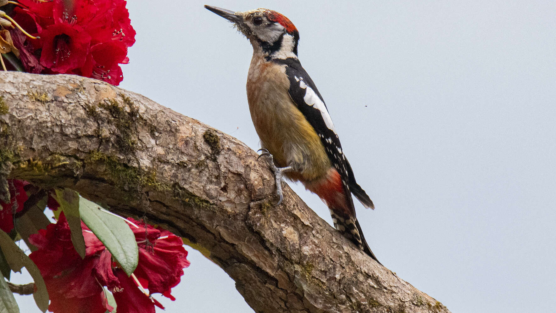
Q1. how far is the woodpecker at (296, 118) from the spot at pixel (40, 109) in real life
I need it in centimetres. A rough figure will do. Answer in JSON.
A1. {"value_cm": 24}

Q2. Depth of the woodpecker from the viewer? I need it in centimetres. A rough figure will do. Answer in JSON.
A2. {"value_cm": 59}

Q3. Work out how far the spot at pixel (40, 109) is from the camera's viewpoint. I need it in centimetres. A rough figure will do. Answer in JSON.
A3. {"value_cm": 40}

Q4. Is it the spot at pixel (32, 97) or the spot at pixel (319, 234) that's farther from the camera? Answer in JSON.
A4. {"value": "spot at pixel (319, 234)"}

